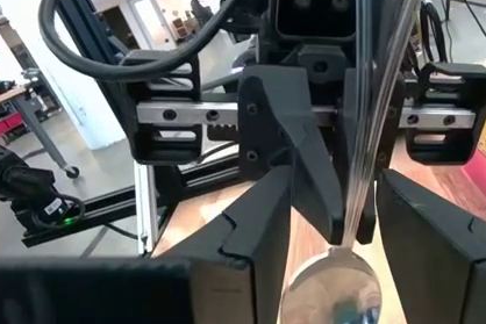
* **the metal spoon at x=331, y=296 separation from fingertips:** 4.4 centimeters
